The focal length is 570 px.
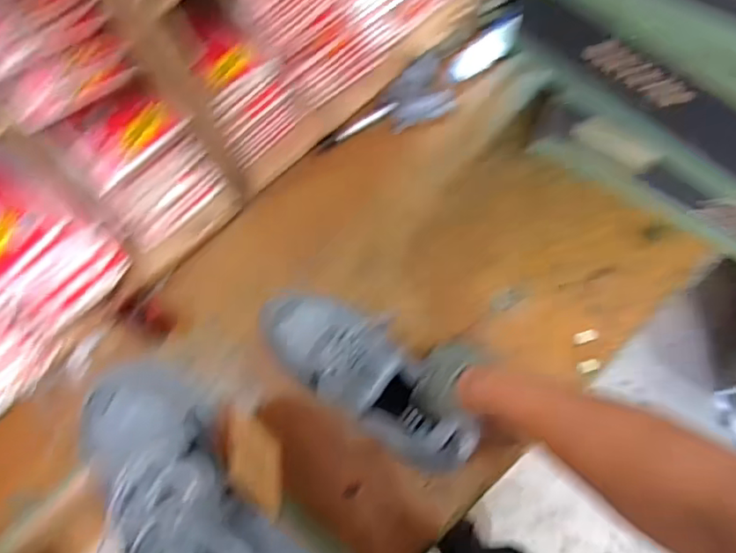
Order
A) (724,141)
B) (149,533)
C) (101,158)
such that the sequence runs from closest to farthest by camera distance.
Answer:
(149,533) < (724,141) < (101,158)

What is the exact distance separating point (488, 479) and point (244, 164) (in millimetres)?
524

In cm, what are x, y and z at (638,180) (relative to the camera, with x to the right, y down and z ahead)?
(38.2, -13.6, 79.8)

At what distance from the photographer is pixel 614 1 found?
54.4 centimetres

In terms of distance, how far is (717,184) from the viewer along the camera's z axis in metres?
0.631

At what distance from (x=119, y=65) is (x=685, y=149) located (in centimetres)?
63.9

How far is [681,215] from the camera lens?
796 mm

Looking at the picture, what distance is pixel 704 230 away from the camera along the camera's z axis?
78.5 centimetres

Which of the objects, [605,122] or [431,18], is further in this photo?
[431,18]

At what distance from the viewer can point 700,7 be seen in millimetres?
509

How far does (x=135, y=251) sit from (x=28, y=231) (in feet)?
0.421

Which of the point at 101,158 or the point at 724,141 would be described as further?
the point at 101,158

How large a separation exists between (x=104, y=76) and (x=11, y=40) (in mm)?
93

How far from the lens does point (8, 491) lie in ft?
2.452

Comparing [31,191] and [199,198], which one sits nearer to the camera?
[31,191]

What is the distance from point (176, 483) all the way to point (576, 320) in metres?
0.556

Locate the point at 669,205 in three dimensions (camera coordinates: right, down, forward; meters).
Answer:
(0.428, -0.101, 0.803)

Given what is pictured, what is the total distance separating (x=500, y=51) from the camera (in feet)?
2.804

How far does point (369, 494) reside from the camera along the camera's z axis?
69.1 centimetres

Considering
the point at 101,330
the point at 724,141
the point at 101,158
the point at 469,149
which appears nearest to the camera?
the point at 724,141

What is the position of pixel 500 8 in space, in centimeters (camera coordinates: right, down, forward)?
(20.4, -41.3, 87.1)

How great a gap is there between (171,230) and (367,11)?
0.431 metres

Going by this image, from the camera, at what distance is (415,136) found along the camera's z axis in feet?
2.807
